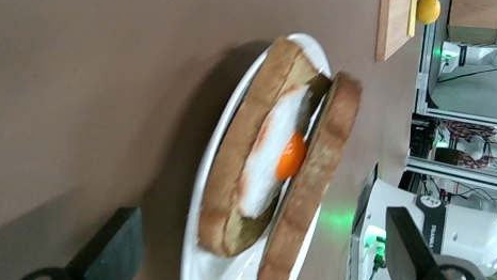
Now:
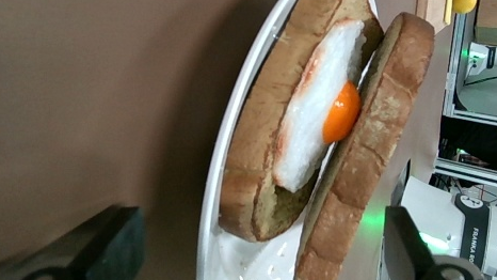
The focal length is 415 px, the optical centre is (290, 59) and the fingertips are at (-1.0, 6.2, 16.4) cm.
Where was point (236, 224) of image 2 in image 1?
[210, 247]
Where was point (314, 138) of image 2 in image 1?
[269, 178]
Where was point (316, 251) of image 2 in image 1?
[271, 264]
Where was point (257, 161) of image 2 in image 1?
[224, 201]
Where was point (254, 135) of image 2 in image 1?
[222, 181]
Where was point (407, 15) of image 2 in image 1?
[342, 78]
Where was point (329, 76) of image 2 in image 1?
[278, 134]
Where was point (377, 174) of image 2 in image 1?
[315, 205]
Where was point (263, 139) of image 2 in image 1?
[229, 184]
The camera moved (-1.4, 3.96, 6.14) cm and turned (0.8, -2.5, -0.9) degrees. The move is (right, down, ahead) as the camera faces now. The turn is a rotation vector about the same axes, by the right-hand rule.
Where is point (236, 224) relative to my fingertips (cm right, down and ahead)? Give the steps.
Match in image 1: (210, 247)
Lens distortion: small
With the camera's turn undone = (210, 247) rotated by (-0.8, 2.5, 0.9) degrees = (225, 251)
Parallax in y = 251 - 224 = 27 px
Pixels from centre = 251 - 59 = 192 px
Depth = (focal length * move down - pixels from centre * move ahead) / parallax = (415 * 3.96 - 192 * 6.14) / 27 = (1643.4 - 1178.88) / 27 = 464.52 / 27 = 17.2 cm
Right of the camera = (x - centre x) * depth / focal length = (236 - 290) * 17.2 / 415 = -2.2 cm
Down from the camera = (y - centre y) * depth / focal length = (224 - 59) * 17.2 / 415 = 6.8 cm
From the fingertips = (right, down, depth) - fingertips = (-2.2, 6.8, 17.2) - (-1.0, 6.2, 16.4) = (-1.2, 0.6, 0.8) cm
Between the fingers? maybe
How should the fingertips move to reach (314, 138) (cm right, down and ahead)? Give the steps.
Match in image 1: (269, 178)
Lens distortion: small
With the camera's turn undone = (269, 178) rotated by (-0.8, 2.5, 0.9) degrees = (285, 184)
Parallax in y = 184 - 138 = 46 px
Pixels from centre = 184 - 59 = 125 px
Depth = (focal length * move down - pixels from centre * move ahead) / parallax = (415 * 3.96 - 125 * 6.14) / 46 = (1643.4 - 767.5) / 46 = 875.9 / 46 = 19.0 cm
Right of the camera = (x - centre x) * depth / focal length = (314 - 290) * 19.0 / 415 = 1.1 cm
Down from the camera = (y - centre y) * depth / focal length = (138 - 59) * 19.0 / 415 = 3.6 cm
From the fingertips = (right, down, depth) - fingertips = (1.1, 3.6, 19.0) - (-1.0, 6.2, 16.4) = (2.1, -2.6, 2.6) cm
Between the fingers? no
